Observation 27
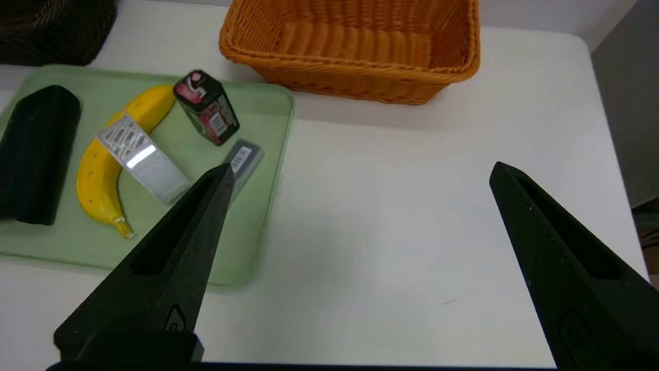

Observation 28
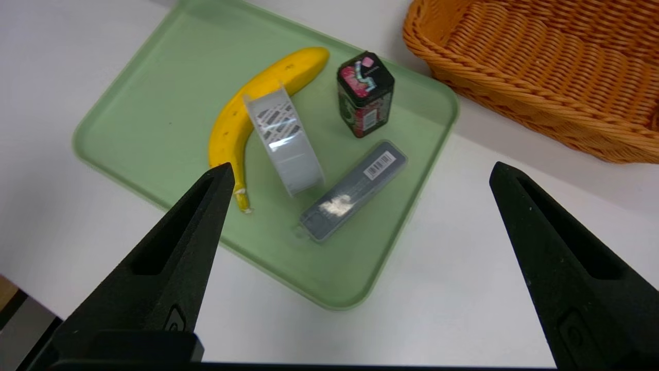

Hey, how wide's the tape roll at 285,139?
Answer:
3.4 centimetres.
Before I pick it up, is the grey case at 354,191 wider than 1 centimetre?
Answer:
Yes.
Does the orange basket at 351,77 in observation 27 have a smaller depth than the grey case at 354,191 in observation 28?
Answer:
No.
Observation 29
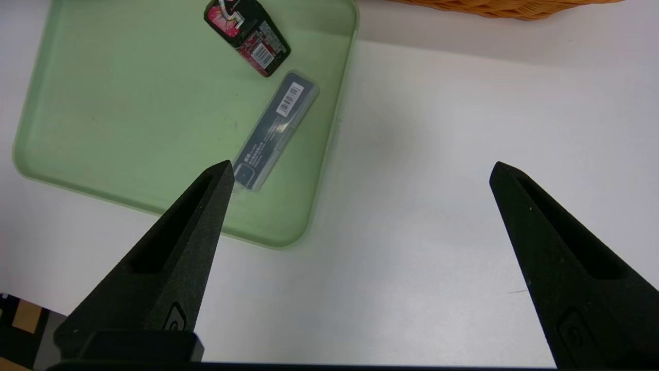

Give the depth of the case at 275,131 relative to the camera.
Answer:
33.2 centimetres.
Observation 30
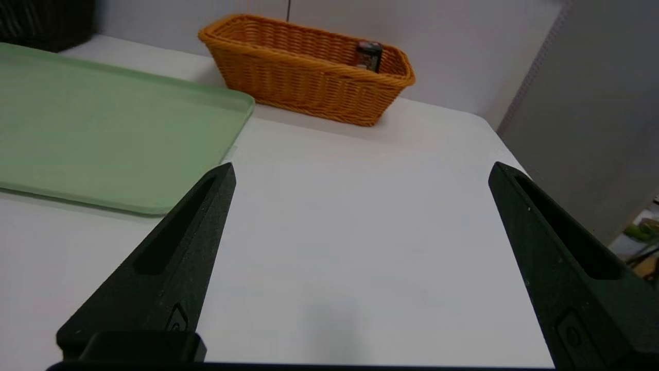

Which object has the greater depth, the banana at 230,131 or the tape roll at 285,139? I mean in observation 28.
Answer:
The banana.
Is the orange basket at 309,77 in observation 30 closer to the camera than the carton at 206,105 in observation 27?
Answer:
No.
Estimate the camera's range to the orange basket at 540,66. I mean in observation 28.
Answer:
37.2 centimetres.
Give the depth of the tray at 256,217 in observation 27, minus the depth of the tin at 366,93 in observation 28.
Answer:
8.2 centimetres.
